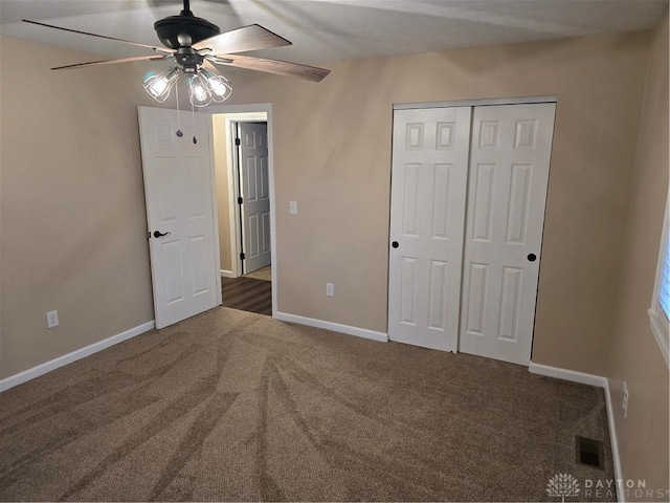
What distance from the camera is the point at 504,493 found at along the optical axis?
2.13m

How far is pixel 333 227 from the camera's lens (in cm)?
395

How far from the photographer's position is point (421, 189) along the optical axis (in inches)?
138

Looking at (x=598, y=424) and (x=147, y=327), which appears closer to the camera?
(x=598, y=424)

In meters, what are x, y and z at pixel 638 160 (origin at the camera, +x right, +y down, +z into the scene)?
(1.87, -0.56, 2.70)

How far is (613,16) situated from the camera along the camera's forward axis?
7.81ft

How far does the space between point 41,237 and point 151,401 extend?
1445mm

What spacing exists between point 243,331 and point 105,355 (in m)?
1.15

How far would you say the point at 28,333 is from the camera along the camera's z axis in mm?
3162

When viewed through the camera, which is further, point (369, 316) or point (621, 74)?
point (369, 316)

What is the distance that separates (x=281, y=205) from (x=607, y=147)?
266cm

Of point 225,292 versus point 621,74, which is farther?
point 225,292

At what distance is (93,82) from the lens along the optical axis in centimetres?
340

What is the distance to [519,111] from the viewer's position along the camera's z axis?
3.09 metres

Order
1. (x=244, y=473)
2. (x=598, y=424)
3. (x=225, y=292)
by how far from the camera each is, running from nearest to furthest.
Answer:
(x=244, y=473), (x=598, y=424), (x=225, y=292)

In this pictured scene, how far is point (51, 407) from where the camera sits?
284 cm

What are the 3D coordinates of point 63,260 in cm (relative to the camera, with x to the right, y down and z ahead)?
(-206, 7, 333)

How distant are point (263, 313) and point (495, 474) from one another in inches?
111

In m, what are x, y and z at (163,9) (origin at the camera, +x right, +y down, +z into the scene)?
(-0.90, -1.27, 2.30)

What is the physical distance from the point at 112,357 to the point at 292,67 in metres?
2.79

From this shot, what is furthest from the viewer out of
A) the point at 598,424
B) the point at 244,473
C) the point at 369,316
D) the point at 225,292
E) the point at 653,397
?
the point at 225,292

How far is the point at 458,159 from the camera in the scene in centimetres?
334

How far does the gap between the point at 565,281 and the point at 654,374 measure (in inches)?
59.0
